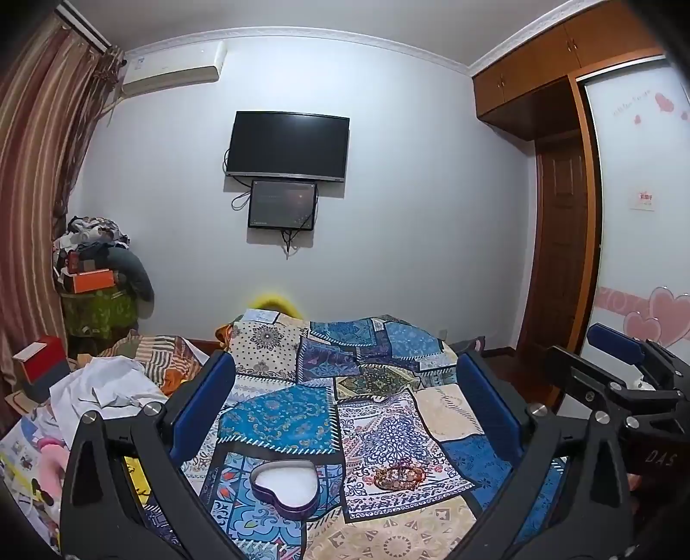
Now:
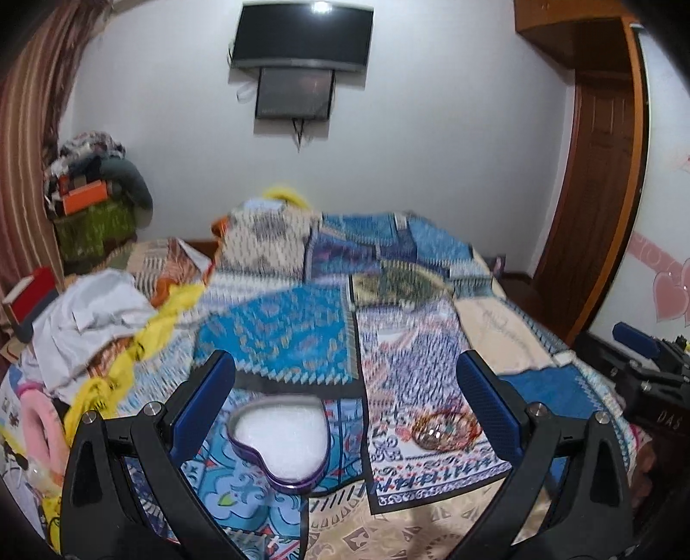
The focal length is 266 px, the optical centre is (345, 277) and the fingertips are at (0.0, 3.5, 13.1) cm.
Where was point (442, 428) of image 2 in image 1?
[395, 477]
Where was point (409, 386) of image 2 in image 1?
[372, 452]
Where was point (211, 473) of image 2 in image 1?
[238, 509]
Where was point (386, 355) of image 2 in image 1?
[359, 434]
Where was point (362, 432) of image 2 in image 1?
[341, 482]
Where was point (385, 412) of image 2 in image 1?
[355, 469]
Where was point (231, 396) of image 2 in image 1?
[250, 462]
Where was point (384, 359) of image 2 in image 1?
[358, 437]
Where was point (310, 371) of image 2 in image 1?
[304, 447]
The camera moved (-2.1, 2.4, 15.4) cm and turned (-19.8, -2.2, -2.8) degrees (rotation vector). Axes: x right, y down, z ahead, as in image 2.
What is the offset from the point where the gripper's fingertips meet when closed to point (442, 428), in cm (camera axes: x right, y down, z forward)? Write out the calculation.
Same point in image 1: (395, 477)
Lens distortion: too large to triangulate
Depth by eye ≈ 21.2 cm
Right of the camera ≈ 9.3 cm
Down from the camera ≈ 14.4 cm
Offset = (right, down, depth) - fingertips = (9.3, 14.4, 21.2) - (0.0, 3.5, 13.1) = (9.3, 10.9, 8.1) cm
Is that point where the fingertips would close? no
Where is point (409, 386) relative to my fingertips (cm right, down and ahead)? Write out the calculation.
Same point in image 1: (372, 452)
Lens distortion: too large to triangulate
Depth by eye ≈ 25.6 cm
Right of the camera ≈ 6.7 cm
Down from the camera ≈ 11.3 cm
Offset = (right, down, depth) - fingertips = (6.7, 11.3, 25.6) - (0.0, 3.5, 13.1) = (6.7, 7.8, 12.5) cm
Is that point where the fingertips would close? no
